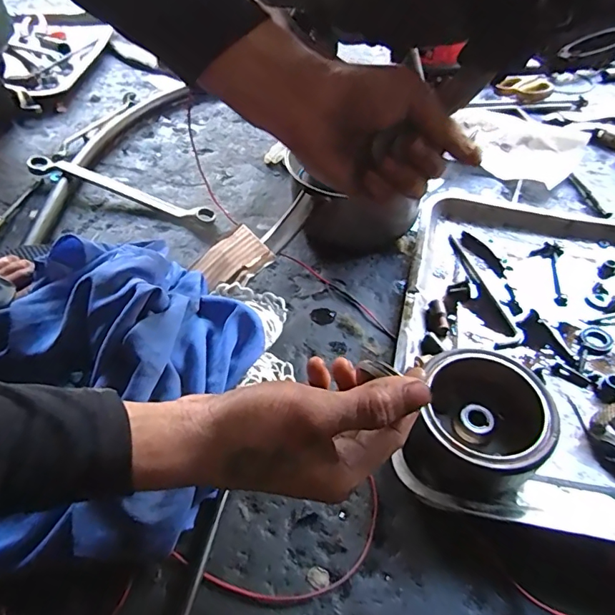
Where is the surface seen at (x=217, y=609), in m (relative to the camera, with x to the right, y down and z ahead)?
(-0.061, 0.206, 0.322)

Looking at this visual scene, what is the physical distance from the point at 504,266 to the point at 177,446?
44.6 cm

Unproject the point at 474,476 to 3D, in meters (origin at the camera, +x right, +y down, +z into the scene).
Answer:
(0.129, 0.131, 0.366)

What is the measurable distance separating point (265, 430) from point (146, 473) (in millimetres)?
56

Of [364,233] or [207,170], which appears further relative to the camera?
[207,170]

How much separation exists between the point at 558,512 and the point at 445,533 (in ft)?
0.290

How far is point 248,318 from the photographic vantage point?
0.409 meters

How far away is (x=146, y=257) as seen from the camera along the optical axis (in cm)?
42.1

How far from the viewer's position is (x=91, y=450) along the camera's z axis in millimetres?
206

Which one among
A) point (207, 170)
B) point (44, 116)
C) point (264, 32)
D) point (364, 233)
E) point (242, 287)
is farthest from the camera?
point (44, 116)

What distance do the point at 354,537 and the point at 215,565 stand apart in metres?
0.103

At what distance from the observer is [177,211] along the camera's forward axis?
1.972ft

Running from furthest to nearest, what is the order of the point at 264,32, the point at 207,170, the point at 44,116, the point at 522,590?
1. the point at 44,116
2. the point at 207,170
3. the point at 522,590
4. the point at 264,32

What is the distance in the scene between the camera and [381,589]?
330mm

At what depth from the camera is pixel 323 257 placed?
560 mm

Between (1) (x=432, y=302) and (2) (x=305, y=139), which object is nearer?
(2) (x=305, y=139)

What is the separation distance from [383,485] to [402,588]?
0.072m

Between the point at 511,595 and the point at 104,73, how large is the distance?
990mm

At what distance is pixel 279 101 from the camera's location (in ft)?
0.921

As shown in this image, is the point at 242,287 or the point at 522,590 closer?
the point at 522,590

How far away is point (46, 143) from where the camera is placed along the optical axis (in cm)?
73.0

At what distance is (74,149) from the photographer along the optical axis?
0.702m

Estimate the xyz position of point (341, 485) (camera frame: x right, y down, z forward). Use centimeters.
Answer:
(1.7, 9.0, 23.7)
